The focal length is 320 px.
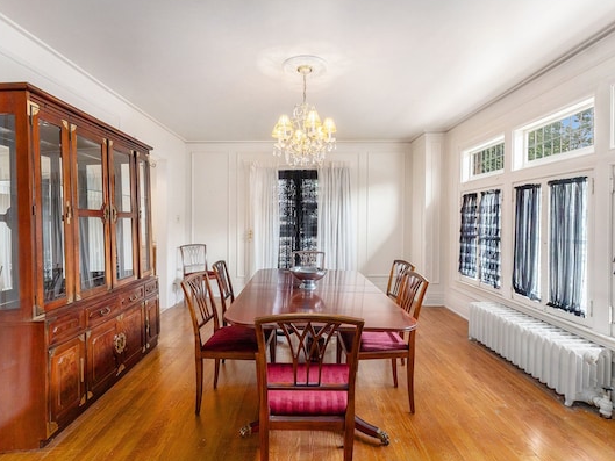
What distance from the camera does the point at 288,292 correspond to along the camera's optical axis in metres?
2.62

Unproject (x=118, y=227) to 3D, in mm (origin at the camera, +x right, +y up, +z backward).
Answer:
(-1585, 30, -2762)

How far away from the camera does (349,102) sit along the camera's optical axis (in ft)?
12.0

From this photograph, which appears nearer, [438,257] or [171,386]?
[171,386]

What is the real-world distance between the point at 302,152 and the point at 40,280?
2.18m

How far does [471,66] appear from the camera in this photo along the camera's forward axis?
2.77m

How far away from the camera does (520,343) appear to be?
2.74 metres

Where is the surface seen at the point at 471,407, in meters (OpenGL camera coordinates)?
(1.19, -1.28, -2.29)

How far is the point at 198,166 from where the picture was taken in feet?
18.3

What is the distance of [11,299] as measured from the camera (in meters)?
1.92

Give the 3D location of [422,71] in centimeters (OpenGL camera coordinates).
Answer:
(104, 144, -286)

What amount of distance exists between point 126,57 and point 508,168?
12.6ft

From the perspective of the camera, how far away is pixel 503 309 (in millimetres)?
3266

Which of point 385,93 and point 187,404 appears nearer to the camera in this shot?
point 187,404

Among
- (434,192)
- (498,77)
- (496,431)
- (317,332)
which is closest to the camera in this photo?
(317,332)

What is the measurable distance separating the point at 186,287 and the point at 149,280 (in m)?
1.20

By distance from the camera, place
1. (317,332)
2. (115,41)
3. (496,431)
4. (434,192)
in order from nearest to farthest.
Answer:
(317,332) → (496,431) → (115,41) → (434,192)

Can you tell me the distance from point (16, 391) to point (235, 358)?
4.01ft

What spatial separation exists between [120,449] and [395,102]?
3869 mm

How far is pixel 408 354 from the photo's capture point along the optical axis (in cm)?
219

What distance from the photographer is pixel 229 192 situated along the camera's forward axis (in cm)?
557

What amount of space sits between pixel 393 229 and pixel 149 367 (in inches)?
158

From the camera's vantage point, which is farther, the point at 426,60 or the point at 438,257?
the point at 438,257
